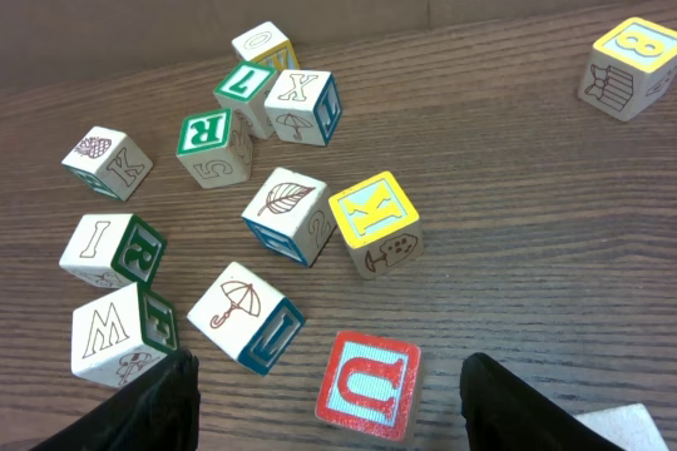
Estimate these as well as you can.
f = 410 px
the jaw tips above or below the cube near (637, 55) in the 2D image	below
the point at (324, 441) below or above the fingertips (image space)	below
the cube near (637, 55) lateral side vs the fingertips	right
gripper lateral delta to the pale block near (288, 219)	left: 1 inch
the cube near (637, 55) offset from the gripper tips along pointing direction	5 inches
